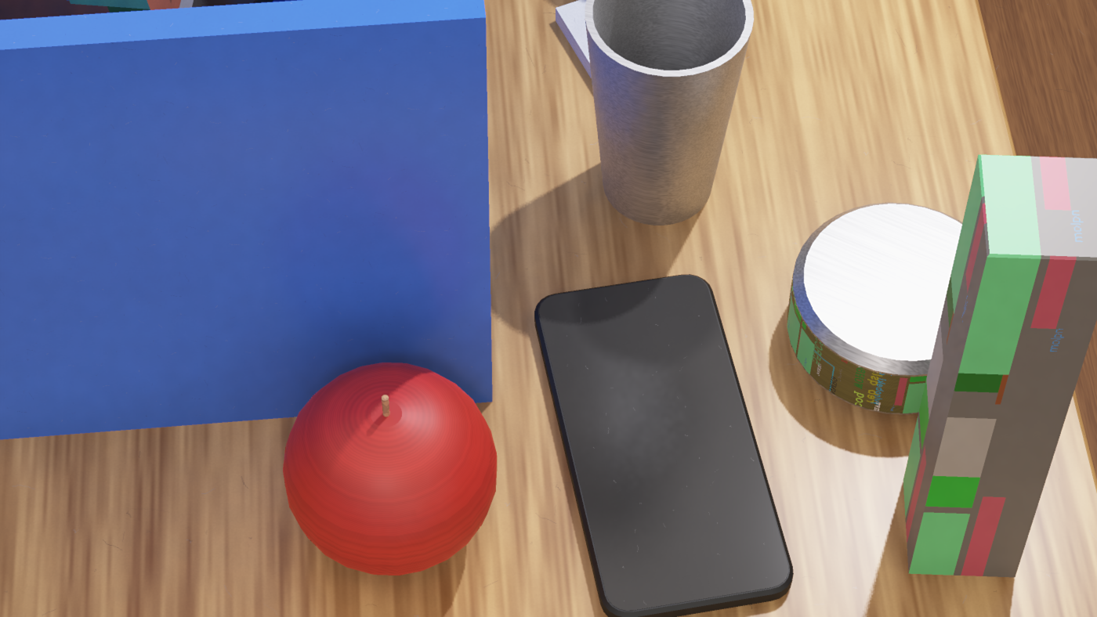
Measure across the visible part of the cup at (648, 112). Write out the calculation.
Actual size ≈ 5.3 cm
Edges: (595, 112), (730, 112)
Size in the image = 730 − 595 = 135 px
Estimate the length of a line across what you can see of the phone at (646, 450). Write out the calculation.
Actual size ≈ 7.3 cm
Edges: (569, 469), (751, 426)
Size in the image = √((751 − 569)² + (469 − 426)²) = 187 px
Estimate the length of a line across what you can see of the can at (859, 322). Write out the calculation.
Actual size ≈ 8.4 cm
Edges: (842, 399), (888, 202)
Size in the image = √((888 − 842)² + (399 − 202)²) = 202 px
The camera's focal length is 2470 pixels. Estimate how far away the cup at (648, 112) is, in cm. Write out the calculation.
Depth = focal length × actual size ÷ size in the image = 2470 × 5.3 ÷ 135 = 97.0 cm
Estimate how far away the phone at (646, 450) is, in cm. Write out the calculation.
Depth = focal length × actual size ÷ size in the image = 2470 × 7.3 ÷ 187 = 96.4 cm
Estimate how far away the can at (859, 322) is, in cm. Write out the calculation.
Depth = focal length × actual size ÷ size in the image = 2470 × 8.4 ÷ 202 = 102.7 cm
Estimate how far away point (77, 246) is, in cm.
86.9
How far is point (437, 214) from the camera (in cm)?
87.5
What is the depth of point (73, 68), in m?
0.796
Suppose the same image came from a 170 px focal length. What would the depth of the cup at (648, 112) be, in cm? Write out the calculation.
Depth = focal length × actual size ÷ size in the image = 170 × 5.3 ÷ 135 = 6.7 cm
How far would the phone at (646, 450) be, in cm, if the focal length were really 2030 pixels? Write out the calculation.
Depth = focal length × actual size ÷ size in the image = 2030 × 7.3 ÷ 187 = 79.2 cm
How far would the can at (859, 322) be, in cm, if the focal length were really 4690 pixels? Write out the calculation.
Depth = focal length × actual size ÷ size in the image = 4690 × 8.4 ÷ 202 = 195.0 cm
